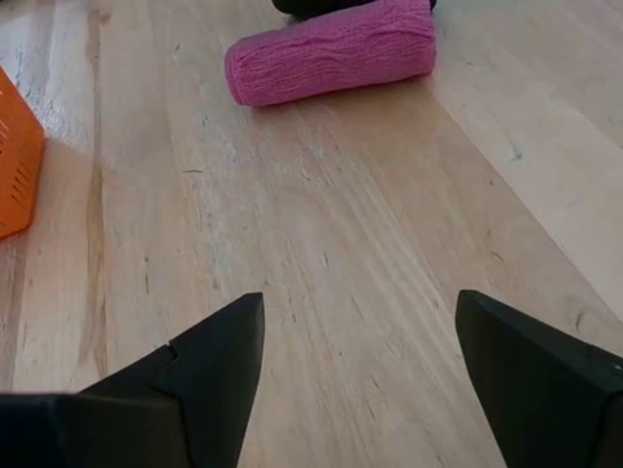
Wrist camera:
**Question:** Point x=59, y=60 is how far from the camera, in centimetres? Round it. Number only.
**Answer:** 35

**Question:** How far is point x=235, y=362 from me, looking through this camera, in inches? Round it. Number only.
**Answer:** 3

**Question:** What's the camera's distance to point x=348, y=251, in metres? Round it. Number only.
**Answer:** 0.18

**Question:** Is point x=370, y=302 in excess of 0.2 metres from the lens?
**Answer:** nope

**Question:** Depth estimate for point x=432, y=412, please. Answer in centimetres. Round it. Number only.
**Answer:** 13

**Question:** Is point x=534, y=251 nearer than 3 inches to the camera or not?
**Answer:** nope

